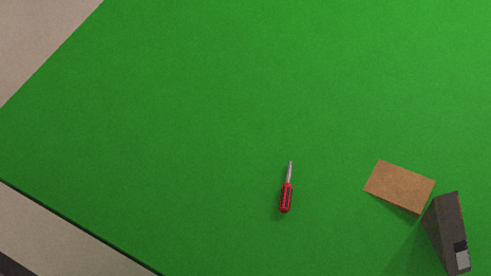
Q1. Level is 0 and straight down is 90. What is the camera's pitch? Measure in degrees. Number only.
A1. 60

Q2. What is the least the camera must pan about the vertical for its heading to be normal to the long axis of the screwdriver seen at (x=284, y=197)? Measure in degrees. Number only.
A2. 80

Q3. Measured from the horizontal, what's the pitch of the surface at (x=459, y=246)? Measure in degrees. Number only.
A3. 43

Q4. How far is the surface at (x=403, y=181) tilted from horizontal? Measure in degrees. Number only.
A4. 10

